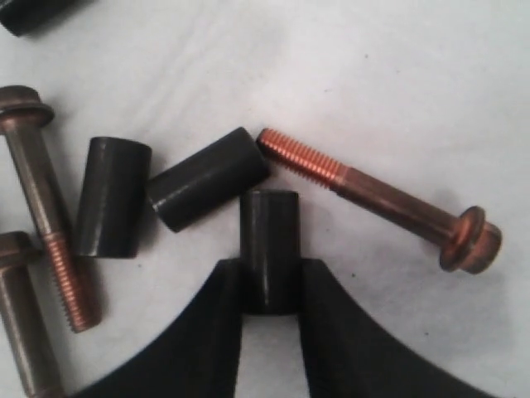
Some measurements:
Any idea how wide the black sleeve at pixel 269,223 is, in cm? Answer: Close to 1.6 cm.
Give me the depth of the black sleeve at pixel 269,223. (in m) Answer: I'd estimate 0.108 m.
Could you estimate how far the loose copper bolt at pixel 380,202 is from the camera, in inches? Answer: That's 4.3 in.
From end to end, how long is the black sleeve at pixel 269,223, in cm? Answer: Maybe 3.2 cm.
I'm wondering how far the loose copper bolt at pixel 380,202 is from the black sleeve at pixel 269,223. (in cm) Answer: ~3.0 cm
